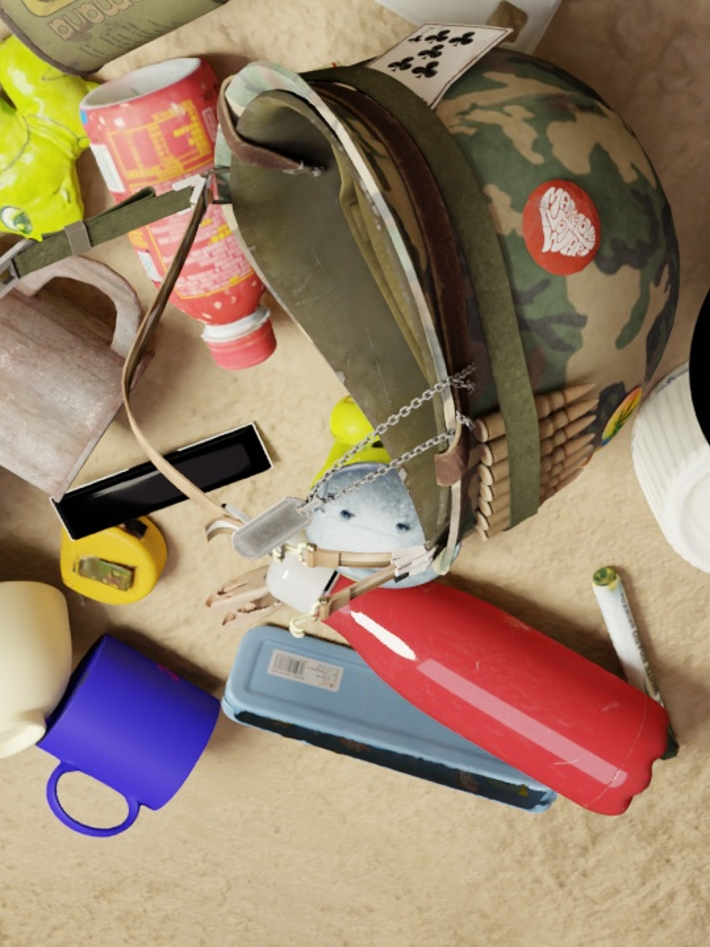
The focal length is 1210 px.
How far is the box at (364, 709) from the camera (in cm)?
72.9
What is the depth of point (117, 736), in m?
0.70
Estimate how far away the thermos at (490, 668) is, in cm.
67.8
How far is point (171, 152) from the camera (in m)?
0.52
